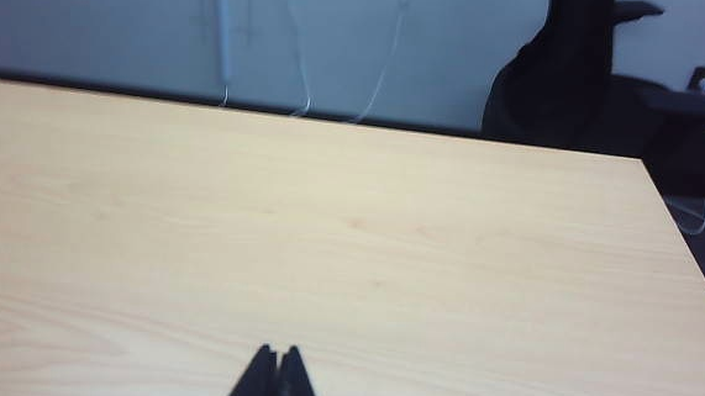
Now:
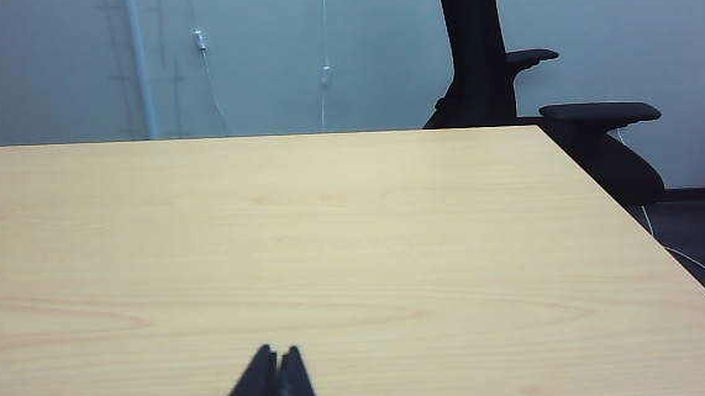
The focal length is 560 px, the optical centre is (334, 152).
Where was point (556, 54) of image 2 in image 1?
[661, 11]
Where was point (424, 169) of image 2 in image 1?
[520, 206]
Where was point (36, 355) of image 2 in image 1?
[163, 393]
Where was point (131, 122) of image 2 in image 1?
[202, 10]
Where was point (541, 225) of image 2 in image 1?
[634, 312]
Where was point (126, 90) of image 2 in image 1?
out of view
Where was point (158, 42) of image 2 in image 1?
out of view
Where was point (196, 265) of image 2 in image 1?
[299, 303]
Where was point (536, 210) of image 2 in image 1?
[631, 290]
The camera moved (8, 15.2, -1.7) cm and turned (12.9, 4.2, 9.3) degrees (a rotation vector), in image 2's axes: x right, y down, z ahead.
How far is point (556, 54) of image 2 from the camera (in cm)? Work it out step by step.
Match in image 1: (661, 11)
Lens distortion: small
Corrected for the turn = (661, 11) rotated by (-12.9, -4.2, -9.3) degrees = (582, 99)
Shift in y = 99 − 54 = 45 px
Pixels from centre = 99 − 152 = -53 px
Depth = (focal length × move down − pixels from centre × move ahead) ÷ shift = (560 × 15.2 − (-53) × (-1.7)) ÷ 45 = (8512 − 90.1) ÷ 45 = 8421.9 ÷ 45 = 187.2 cm
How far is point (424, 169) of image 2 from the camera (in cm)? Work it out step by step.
Match in image 1: (520, 206)
Lens distortion: small
Corrected for the turn = (520, 206) rotated by (-12.9, -4.2, -9.3) degrees = (499, 306)
Shift in y = 306 − 169 = 137 px
Pixels from centre = 306 − 152 = 154 px
Depth = (focal length × move down − pixels from centre × move ahead) ÷ shift = (560 × 15.2 − 154 × (-1.7)) ÷ 137 = (8512 − (-261.8)) ÷ 137 = 8773.8 ÷ 137 = 64.0 cm
